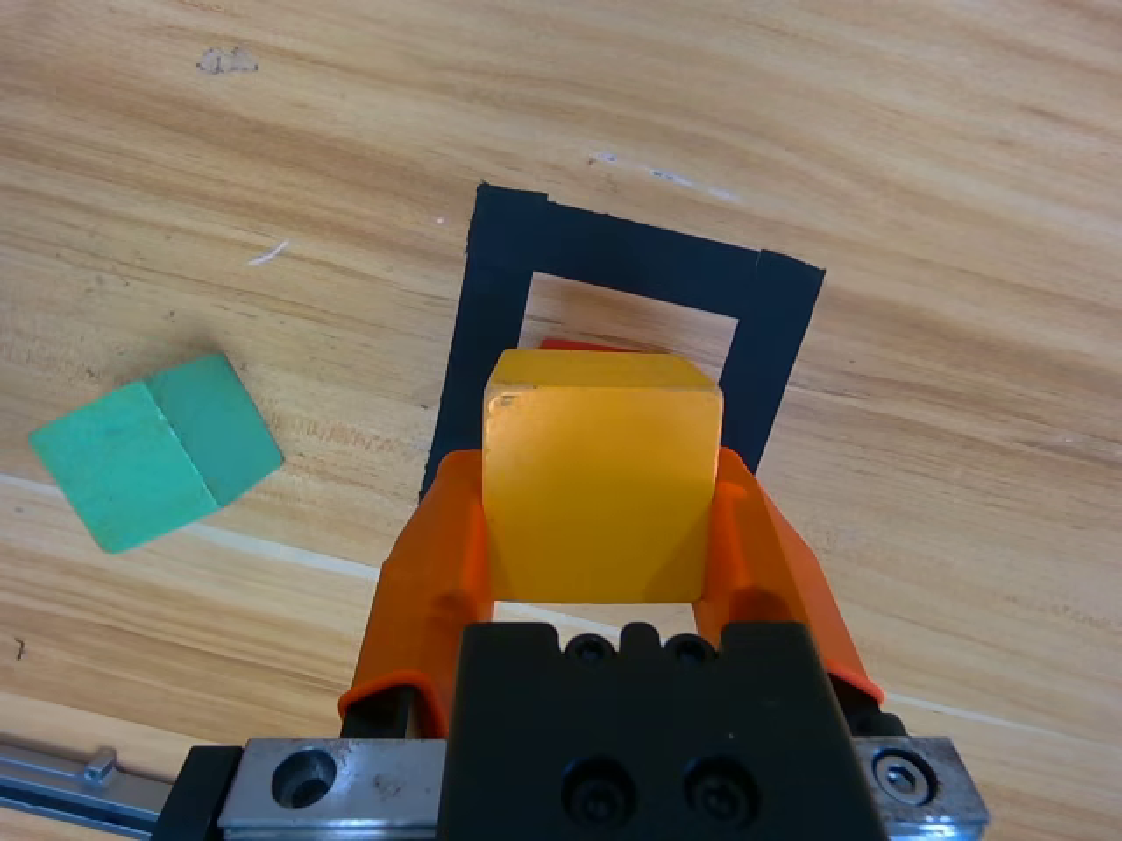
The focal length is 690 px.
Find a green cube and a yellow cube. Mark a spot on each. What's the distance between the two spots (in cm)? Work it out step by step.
Green cube: at (169, 447), depth ≈ 18.2 cm
Yellow cube: at (602, 442), depth ≈ 11.9 cm
Difference in the image plane ≈ 11.2 cm
Depth difference = 18.2 - 11.9 = 6.3 cm
Total distance = √(difference in the image plane² + depth difference²) = √(11.2² + 6.3²) = 12.9 cm
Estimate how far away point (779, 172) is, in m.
0.190
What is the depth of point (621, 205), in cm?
19.6
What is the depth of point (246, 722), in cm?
25.8
